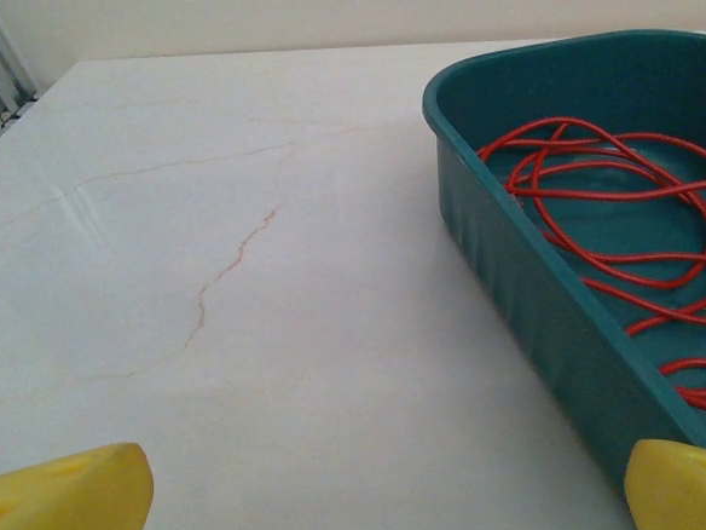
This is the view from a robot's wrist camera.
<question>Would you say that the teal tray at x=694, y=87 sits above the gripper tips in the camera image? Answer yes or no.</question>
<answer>Yes.</answer>
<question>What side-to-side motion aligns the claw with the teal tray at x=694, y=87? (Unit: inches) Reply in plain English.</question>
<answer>Close to 6.1 inches to the right.</answer>
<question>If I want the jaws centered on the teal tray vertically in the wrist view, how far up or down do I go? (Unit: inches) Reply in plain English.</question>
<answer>Target offset 2.4 inches up.</answer>
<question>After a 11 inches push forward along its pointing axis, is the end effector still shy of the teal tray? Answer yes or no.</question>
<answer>no</answer>
